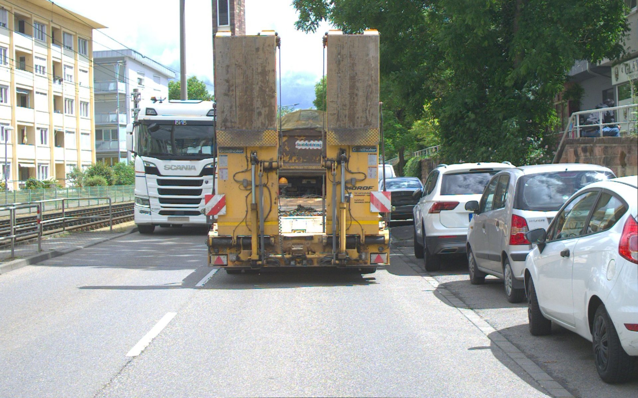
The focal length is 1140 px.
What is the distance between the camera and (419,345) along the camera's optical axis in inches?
406

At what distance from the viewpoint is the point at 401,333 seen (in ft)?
36.7

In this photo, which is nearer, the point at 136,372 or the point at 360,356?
the point at 136,372

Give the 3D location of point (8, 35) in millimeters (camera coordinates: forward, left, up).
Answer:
(77247, 20898, 10739)

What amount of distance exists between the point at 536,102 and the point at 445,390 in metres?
18.0

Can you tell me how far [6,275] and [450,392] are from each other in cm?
1064

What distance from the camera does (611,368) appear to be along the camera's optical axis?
8.03m

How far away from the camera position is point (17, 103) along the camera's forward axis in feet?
259

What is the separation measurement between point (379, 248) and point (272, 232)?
147 cm

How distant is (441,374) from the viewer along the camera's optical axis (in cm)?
881

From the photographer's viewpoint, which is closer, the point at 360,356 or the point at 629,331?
the point at 629,331

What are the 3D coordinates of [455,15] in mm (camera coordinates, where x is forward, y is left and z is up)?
(26785, -3251, 4215)

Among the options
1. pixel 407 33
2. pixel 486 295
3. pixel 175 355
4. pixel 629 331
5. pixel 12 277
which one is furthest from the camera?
pixel 407 33

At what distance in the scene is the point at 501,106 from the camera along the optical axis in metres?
26.1

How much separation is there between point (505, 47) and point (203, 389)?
2036 centimetres

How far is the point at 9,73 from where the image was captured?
77154mm

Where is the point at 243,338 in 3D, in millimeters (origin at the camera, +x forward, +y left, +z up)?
(10879, 703, -1362)

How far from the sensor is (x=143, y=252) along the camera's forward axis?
2297 centimetres

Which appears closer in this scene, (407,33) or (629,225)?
(629,225)

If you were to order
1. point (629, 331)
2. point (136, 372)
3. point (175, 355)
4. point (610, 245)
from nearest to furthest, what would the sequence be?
point (629, 331), point (610, 245), point (136, 372), point (175, 355)

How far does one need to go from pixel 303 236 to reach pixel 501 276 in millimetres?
3009

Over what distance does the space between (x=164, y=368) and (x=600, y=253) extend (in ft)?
11.6

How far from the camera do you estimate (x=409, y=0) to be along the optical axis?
88.7 ft
